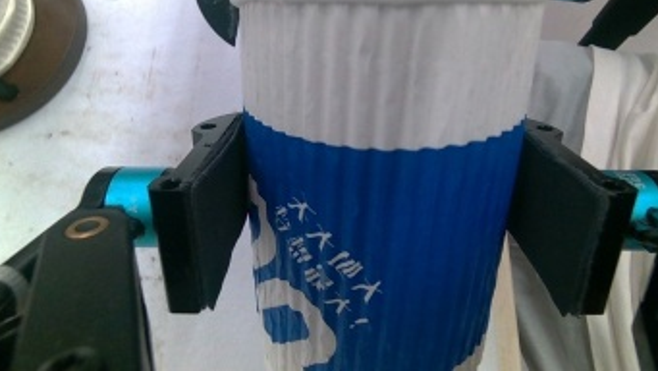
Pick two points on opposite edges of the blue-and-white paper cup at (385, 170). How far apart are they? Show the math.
Real size ≈ 5.2 cm
Endpoints: (251, 170), (516, 170)
Size in pixels = 516 - 251 = 265 px
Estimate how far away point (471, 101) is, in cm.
6.6
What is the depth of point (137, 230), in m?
0.077
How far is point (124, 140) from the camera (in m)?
0.196
